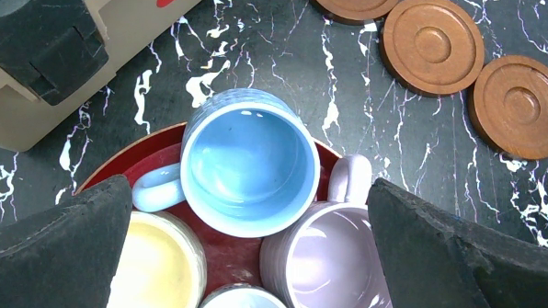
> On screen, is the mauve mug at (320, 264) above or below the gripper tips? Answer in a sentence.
In the photo, the mauve mug at (320, 264) is below the gripper tips.
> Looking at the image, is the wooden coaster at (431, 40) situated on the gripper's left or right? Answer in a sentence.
Pretty sure it's right.
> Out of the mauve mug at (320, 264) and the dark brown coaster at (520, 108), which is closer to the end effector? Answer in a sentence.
The mauve mug is closer.
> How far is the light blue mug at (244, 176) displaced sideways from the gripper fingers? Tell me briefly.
Best guess: 7 millimeters to the left.
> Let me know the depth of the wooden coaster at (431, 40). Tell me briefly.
About 406 millimeters.
